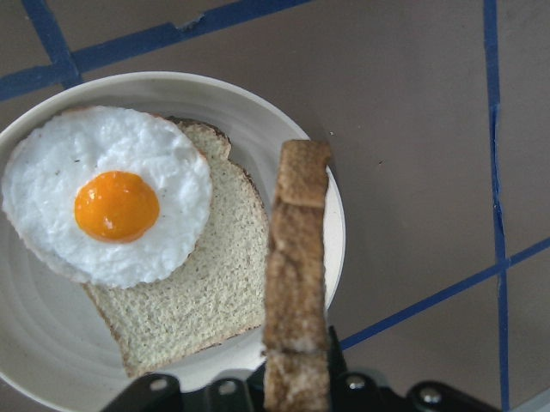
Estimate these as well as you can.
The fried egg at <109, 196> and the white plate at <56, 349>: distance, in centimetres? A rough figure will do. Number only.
10
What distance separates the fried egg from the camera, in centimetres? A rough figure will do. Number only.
18
